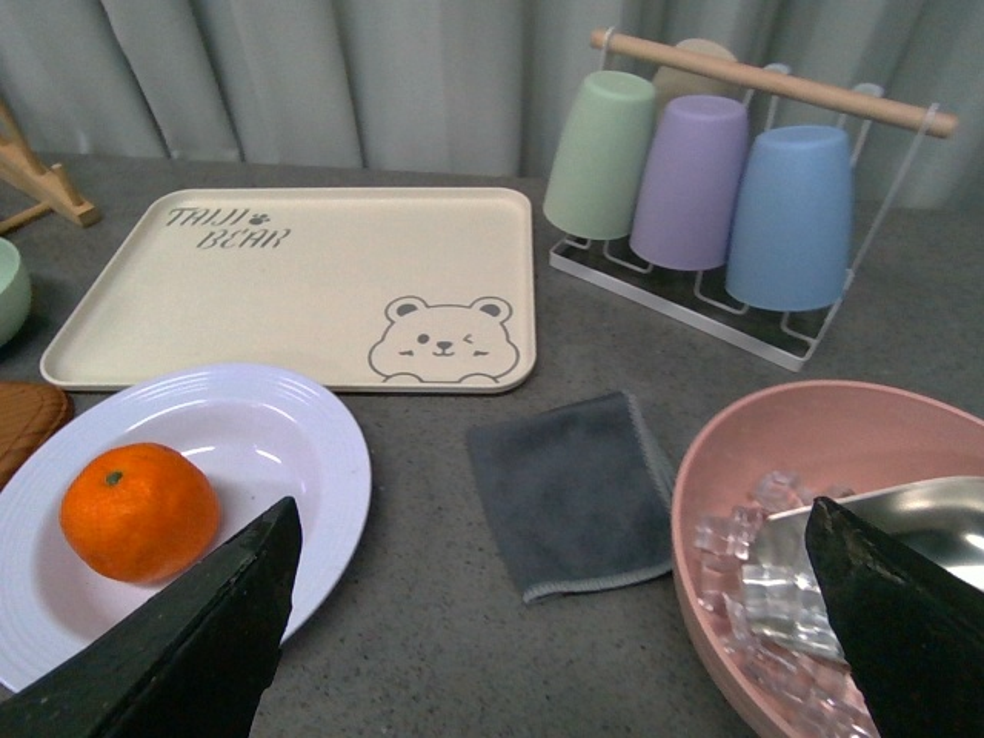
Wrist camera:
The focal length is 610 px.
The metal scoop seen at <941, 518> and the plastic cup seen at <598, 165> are 12.1 inches apart.
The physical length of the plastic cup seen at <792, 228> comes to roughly 4.7 inches.
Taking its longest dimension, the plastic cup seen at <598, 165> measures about 4.8 inches.
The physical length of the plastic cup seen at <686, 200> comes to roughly 4.7 inches.
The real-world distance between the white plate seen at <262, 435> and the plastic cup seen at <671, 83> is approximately 15.6 inches.
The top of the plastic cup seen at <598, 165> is 6.5 inches above the tabletop.
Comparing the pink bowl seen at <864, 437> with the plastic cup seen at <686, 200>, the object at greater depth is the plastic cup.
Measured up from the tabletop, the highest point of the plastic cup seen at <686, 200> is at 6.5 inches.
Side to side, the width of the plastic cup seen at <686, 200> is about 2.5 inches.
